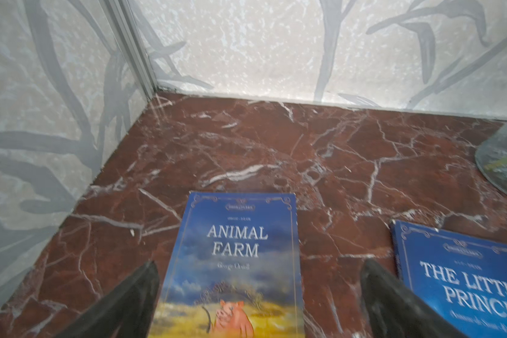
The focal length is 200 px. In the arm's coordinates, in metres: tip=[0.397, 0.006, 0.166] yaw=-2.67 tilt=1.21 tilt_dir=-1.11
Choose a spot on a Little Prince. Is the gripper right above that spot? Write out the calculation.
Little Prince: pixel (471, 289)
Spot straight below the gripper: (253, 314)
Gap right in the image: about 0.236 m
Gap up in the image: about 0.020 m
Image right, in the arm's axes = (cos(yaw), sin(yaw)) = (cos(-2.67), sin(-2.67)) = (-0.891, -0.454)
Image up, in the arm's axes = (-sin(yaw), cos(yaw)) = (0.454, -0.891)
Move = gap right * image right + gap up * image up = 0.236 * (-0.891, -0.454) + 0.020 * (0.454, -0.891) = (-0.201, -0.125) m
New position = tip + move = (0.397, 0.006) + (-0.201, -0.125) = (0.196, -0.119) m
Length of the move = sqrt((-0.201)^2 + (-0.125)^2) = 0.237 m
Lined up (within 0.02 m)? 0.237 >= 0.02, so no
